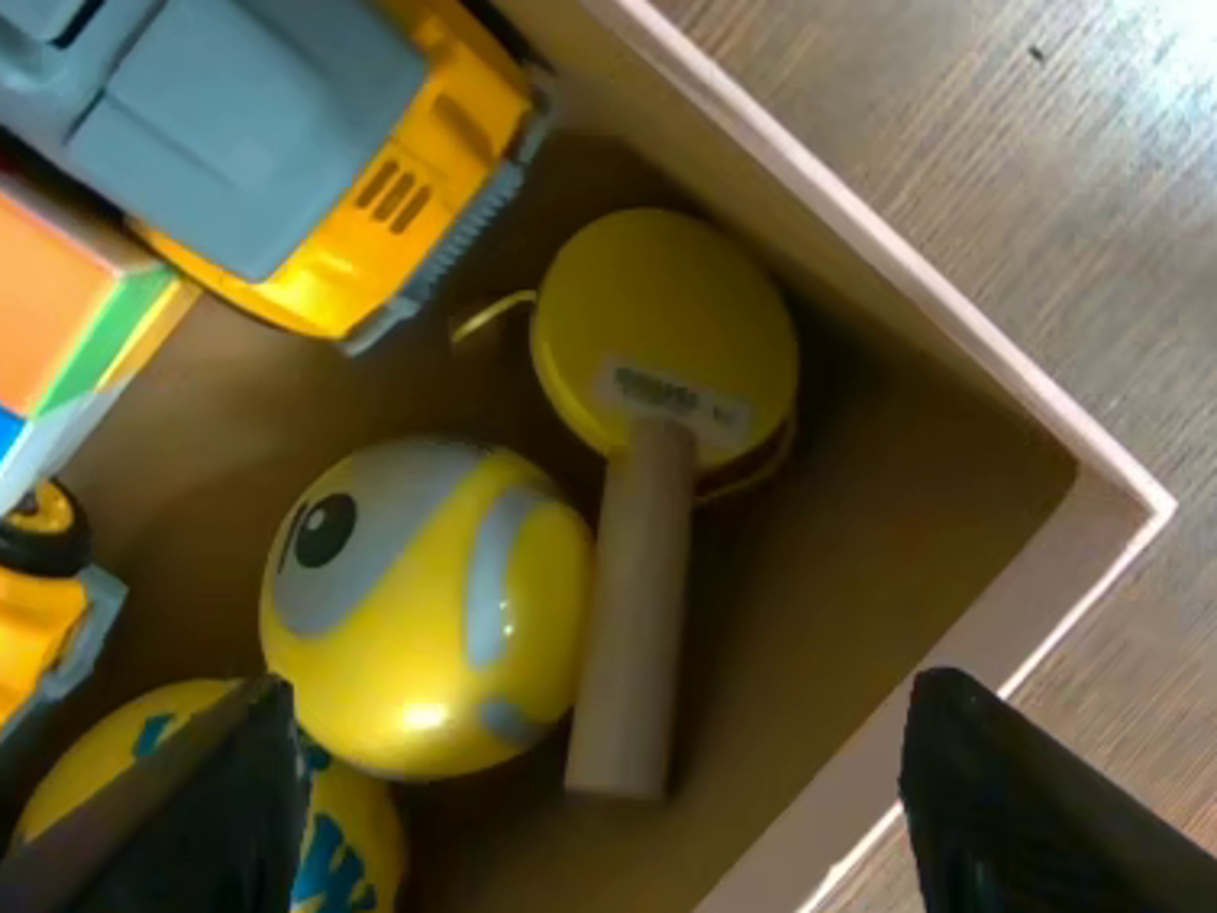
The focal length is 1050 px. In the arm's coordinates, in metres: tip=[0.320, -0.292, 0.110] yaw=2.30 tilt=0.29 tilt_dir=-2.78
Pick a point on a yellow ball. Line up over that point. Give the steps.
Yellow ball: pixel (427, 566)
Spot straight below the gripper: (553, 469)
Offset right in the image ≈ -0.021 m
Offset up in the image ≈ -0.011 m
Image right, in the arm's axes = (cos(yaw), sin(yaw)) = (cos(2.30), sin(2.30)) = (-0.666, 0.746)
Image up, in the arm's axes = (-sin(yaw), cos(yaw)) = (-0.746, -0.666)
Move = offset right * image right + offset up * image up = -0.021 * (-0.666, 0.746) + (-0.011) * (-0.746, -0.666) = (0.022, -0.008) m
New position = tip + move = (0.320, -0.292) + (0.022, -0.008) = (0.342, -0.300) m
Distance to move = sqrt(0.022^2 + (-0.008)^2) = 0.023 m
Lined up before moving (within 0.02 m)? 0.023 >= 0.02, so no
